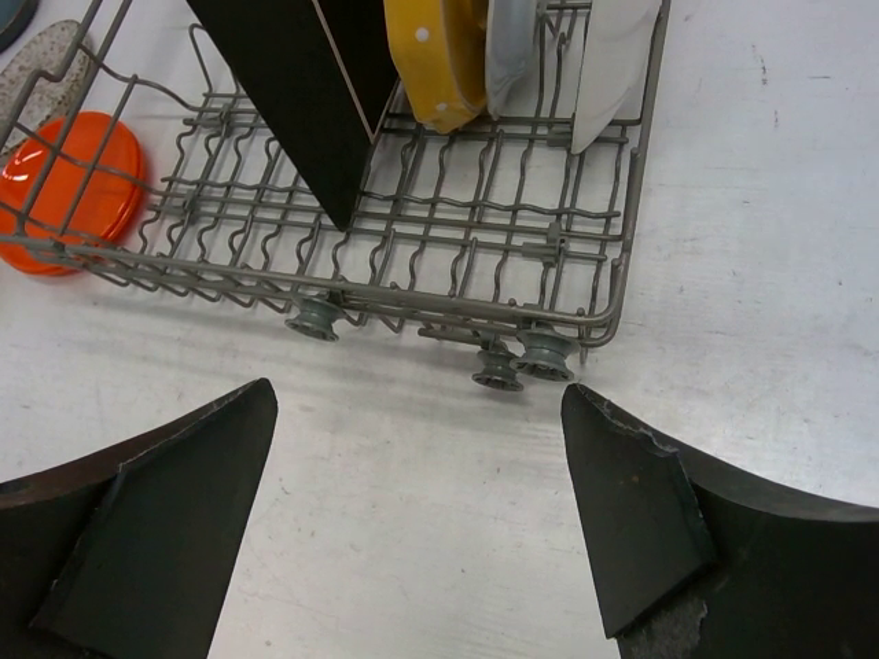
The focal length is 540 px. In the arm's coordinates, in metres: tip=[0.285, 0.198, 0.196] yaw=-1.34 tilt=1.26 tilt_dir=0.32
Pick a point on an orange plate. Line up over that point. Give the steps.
Orange plate: pixel (107, 206)
Where the gripper would land: (514, 472)
Offset right in the image ≈ -0.313 m
Offset up in the image ≈ 0.210 m
Image right, in the arm's axes = (cos(yaw), sin(yaw)) = (cos(-1.34), sin(-1.34)) = (0.229, -0.973)
Image up, in the arm's axes = (-sin(yaw), cos(yaw)) = (0.973, 0.229)
Move = offset right × image right + offset up × image up = -0.313 × (0.229, -0.973) + 0.210 × (0.973, 0.229) = (0.133, 0.353) m
Goal = tip + move = (0.285, 0.198) + (0.133, 0.353) = (0.418, 0.551) m
Length of the move = √(0.133² + 0.353²) = 0.377 m
Lined up before moving (within 0.02 m)? 0.377 ≥ 0.02, so no
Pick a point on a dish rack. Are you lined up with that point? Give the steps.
Dish rack: pixel (489, 236)
Where the gripper would land: (514, 472)
Offset right in the image ≈ -0.009 m
Offset up in the image ≈ 0.151 m
Image right, in the arm's axes = (cos(yaw), sin(yaw)) = (cos(-1.34), sin(-1.34)) = (0.229, -0.973)
Image up, in the arm's axes = (-sin(yaw), cos(yaw)) = (0.973, 0.229)
Move = offset right × image right + offset up × image up = -0.009 × (0.229, -0.973) + 0.151 × (0.973, 0.229) = (0.145, 0.043) m
Goal = tip + move = (0.285, 0.198) + (0.145, 0.043) = (0.430, 0.241) m
Length of the move = √(0.145² + 0.043²) = 0.151 m
Lined up (within 0.02 m)? 0.151 ≥ 0.02, so no
